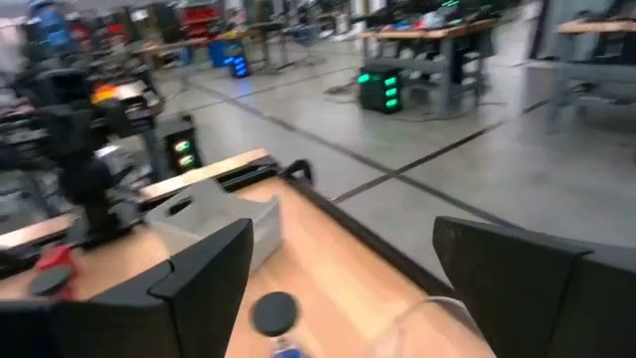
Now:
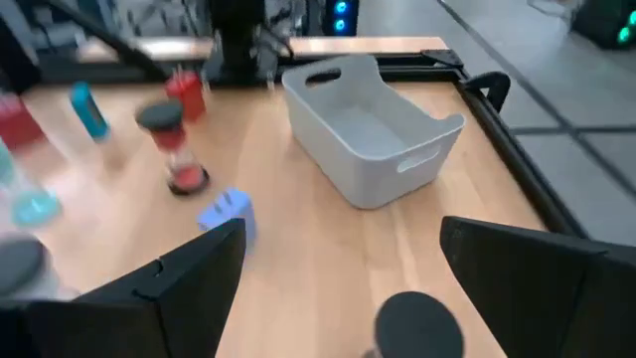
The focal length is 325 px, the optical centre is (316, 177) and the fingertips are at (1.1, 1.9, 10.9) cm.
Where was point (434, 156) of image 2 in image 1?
[272, 226]
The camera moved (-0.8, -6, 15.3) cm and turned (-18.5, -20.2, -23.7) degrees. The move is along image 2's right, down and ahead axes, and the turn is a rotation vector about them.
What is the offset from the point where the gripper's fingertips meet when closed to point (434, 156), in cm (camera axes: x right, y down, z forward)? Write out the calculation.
In image 1: (272, 226)
Lens distortion: small
With the camera's turn undone = (272, 226) rotated by (18.5, 20.2, 23.7) degrees = (392, 124)
Parallax in x = 392 - 434 = -42 px
Pixels from centre = 392 - 316 = 76 px
Depth = (focal length * move right - pixels from centre * move ahead) / parallax = (325 * (-0.8) - 76 * 15.3) / (-42) = (-260 - 1162.8) / (-42) = -1422.8 / (-42) = 33.9 cm
Right of the camera = (x - centre x) * depth / focal length = (434 - 316) * 33.9 / 325 = 12.3 cm
Down from the camera = (y - centre y) * depth / focal length = (156 - 177) * 33.9 / 325 = -2.2 cm
Offset = (right, down, depth) - fingertips = (12.3, -2.2, 33.9) - (1.1, 1.9, 10.9) = (11.2, -4.1, 23.0) cm
Between the fingers? no
